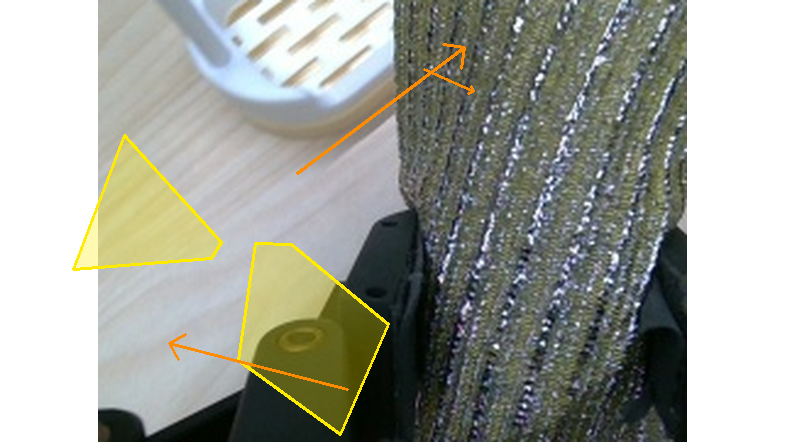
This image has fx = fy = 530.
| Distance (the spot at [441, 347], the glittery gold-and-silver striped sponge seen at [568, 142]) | 3.7 cm |
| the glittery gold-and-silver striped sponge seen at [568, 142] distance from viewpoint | 7.5 cm |
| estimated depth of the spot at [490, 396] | 8.0 cm |
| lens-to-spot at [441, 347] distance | 8.4 cm |
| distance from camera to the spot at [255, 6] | 19.8 cm |
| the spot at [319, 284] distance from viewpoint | 18.1 cm |
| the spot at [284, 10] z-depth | 19.6 cm |
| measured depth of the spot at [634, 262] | 7.6 cm |
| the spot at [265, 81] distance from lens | 17.5 cm |
